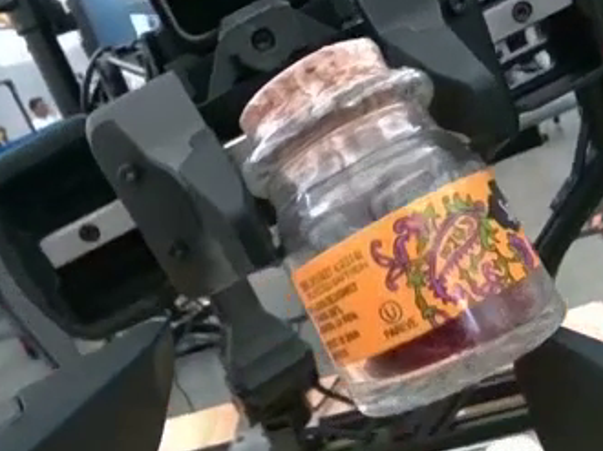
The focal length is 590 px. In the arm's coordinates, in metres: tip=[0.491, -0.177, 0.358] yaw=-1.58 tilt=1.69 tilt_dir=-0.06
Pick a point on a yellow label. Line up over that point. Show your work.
Yellow label: pixel (443, 252)
Spot straight below the gripper: (349, 351)
Error right in the picture ≈ 0.020 m
Error up in the picture ≈ -0.011 m, ignoring height (the point only appears above the landing spot because of the viewpoint)
Picture right, in the arm's axes = (cos(yaw), sin(yaw)) = (cos(-1.58), sin(-1.58)) = (-0.009, -1.000)
Picture up, in the arm's axes = (-sin(yaw), cos(yaw)) = (1.000, -0.009)
Move = error right × picture right + error up × picture up = 0.020 × (-0.009, -1.000) + (-0.011) × (1.000, -0.009) = (-0.011, -0.020) m
New position = tip + move = (0.491, -0.177) + (-0.011, -0.020) = (0.480, -0.197) m
Length of the move = √((-0.011)² + (-0.020)²) = 0.023 m
Lined up before moving (within 0.02 m)? 0.023 ≥ 0.02, so no
